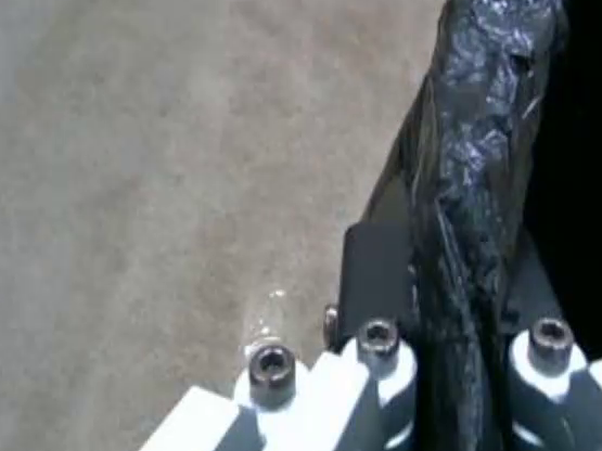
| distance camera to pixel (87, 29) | 81cm |
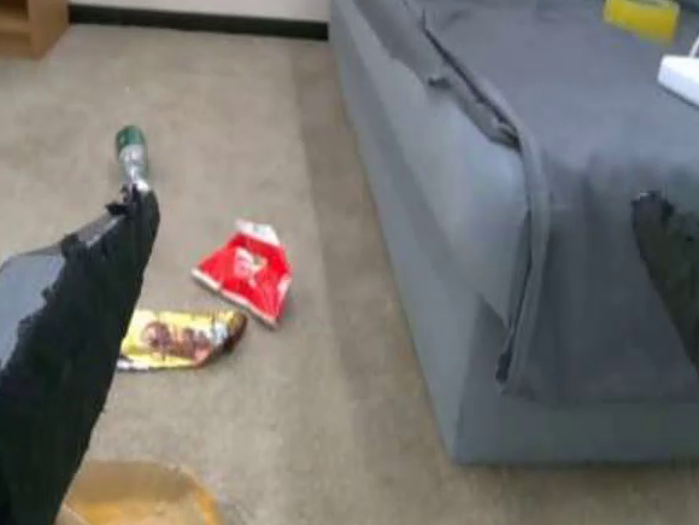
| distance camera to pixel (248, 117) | 141cm |
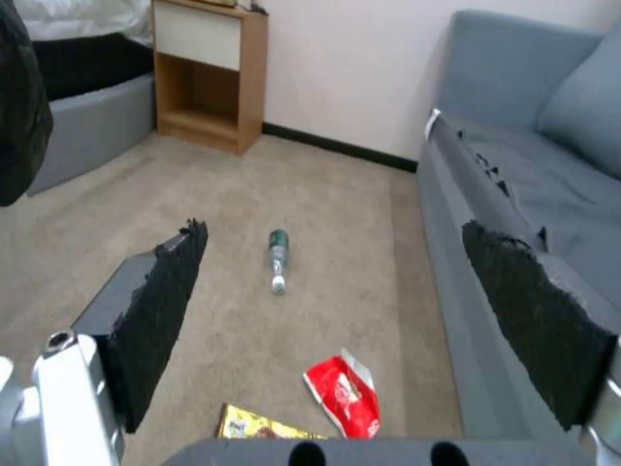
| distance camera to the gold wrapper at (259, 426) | 53cm |
